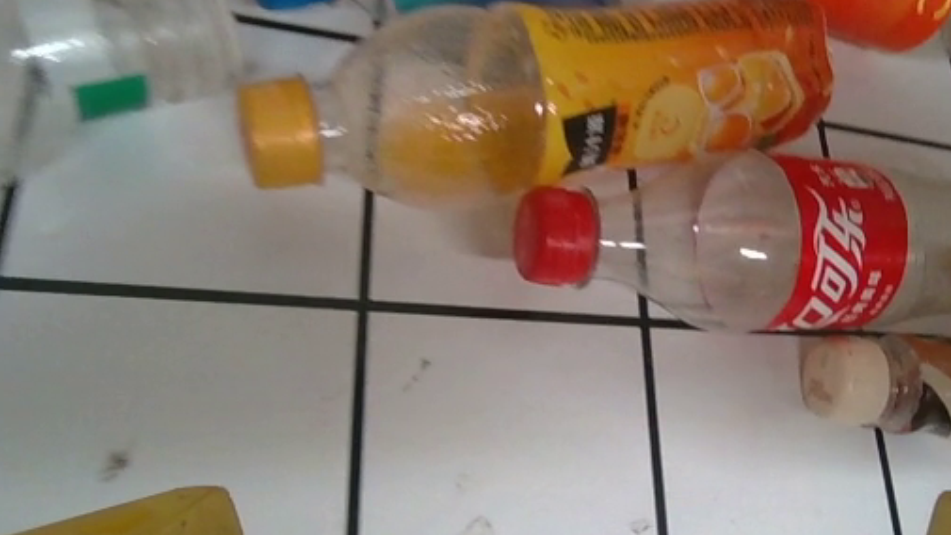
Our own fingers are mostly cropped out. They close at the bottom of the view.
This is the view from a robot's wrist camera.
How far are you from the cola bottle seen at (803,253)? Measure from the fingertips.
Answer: 16.0 cm.
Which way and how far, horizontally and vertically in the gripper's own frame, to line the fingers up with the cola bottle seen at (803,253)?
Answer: Right: 7.0 cm and down: 3.1 cm.
